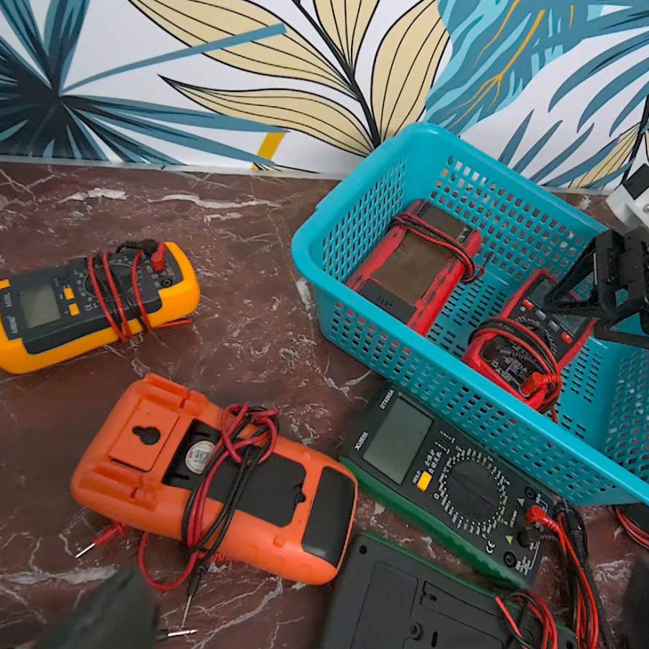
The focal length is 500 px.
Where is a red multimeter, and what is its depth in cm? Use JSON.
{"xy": [522, 347], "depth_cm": 44.8}
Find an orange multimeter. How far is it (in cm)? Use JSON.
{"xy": [85, 304], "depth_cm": 36.7}
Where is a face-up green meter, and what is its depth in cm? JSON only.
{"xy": [424, 469], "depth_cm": 38.8}
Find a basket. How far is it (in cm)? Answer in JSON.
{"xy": [630, 442], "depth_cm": 44.4}
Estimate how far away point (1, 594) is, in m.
0.29
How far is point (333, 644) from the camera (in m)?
0.30
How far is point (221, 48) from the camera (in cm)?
48.7
